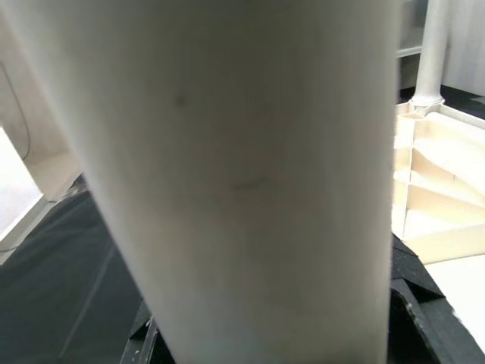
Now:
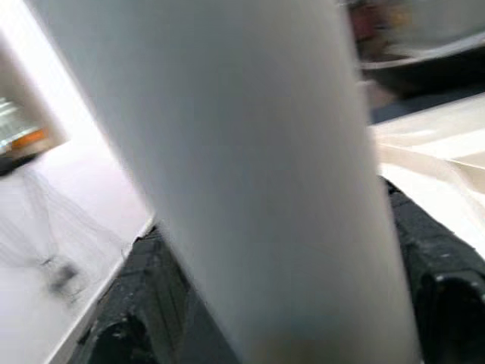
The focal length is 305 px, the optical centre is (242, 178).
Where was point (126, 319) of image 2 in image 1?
moved
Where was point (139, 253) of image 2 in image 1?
on the gripper
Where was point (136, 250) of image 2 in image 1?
on the gripper
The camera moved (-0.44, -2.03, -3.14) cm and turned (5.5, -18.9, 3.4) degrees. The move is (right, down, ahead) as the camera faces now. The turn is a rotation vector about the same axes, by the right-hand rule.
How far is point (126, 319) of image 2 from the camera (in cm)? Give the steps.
Match in image 1: it moved, so can't triangulate
Depth ≈ 5.7 cm
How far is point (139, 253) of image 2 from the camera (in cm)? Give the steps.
Match in image 1: it moves with the camera, so can't triangulate
Depth ≈ 7.0 cm
